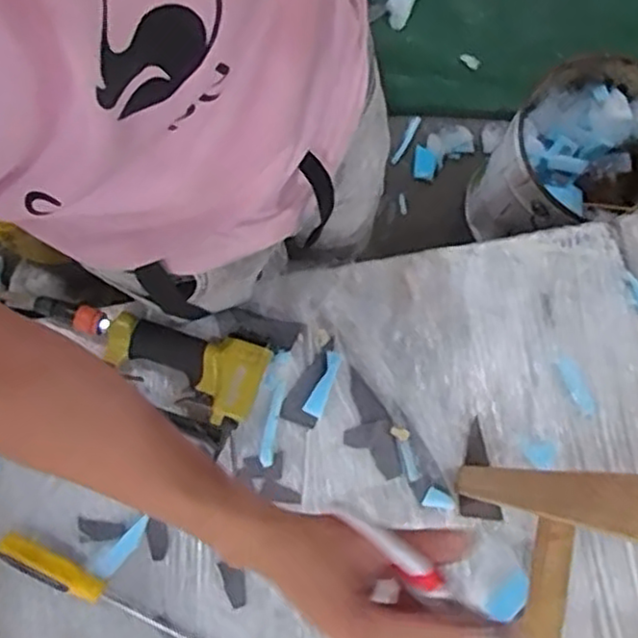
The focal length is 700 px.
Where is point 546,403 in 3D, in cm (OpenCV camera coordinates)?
(24.7, 9.4, 77.7)

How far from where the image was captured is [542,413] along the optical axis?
0.774 meters

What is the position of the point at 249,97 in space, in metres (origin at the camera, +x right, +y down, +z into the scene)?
(-0.039, -0.123, 0.394)

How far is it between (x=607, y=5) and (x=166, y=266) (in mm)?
1393

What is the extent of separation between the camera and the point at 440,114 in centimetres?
147.0

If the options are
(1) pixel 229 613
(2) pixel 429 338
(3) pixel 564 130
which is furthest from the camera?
(3) pixel 564 130

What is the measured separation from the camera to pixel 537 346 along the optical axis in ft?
2.595

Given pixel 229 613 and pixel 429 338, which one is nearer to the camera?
pixel 229 613

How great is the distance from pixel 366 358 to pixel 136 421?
36.9 centimetres

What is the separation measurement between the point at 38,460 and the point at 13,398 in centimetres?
4.0

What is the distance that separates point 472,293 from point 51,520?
1.692ft

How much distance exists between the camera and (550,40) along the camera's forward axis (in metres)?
1.481

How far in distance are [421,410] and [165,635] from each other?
35.3 cm

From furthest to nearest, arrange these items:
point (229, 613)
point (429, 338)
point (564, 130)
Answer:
point (564, 130) → point (429, 338) → point (229, 613)

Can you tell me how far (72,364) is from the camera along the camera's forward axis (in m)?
0.440

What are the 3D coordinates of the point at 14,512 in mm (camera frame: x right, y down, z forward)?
(-313, 200, 709)

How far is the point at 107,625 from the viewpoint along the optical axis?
700 mm

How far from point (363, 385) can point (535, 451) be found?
19.6 cm

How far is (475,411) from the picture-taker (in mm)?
772

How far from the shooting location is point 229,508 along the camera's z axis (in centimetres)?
44.2

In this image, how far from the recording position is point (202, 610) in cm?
70.9

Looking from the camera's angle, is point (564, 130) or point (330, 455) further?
point (564, 130)
